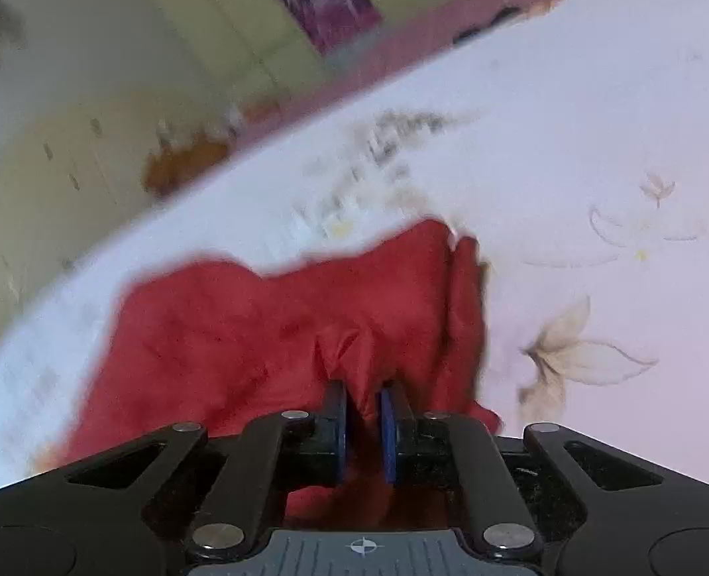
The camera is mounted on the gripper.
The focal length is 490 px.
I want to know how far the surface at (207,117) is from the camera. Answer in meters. 2.427 meters
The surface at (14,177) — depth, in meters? 1.410 meters
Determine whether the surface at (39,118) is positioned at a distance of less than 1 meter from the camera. nope
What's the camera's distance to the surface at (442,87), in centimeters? 46.9 centimeters
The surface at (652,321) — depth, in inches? 6.9 inches
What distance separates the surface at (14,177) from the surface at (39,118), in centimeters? 29.9 centimeters
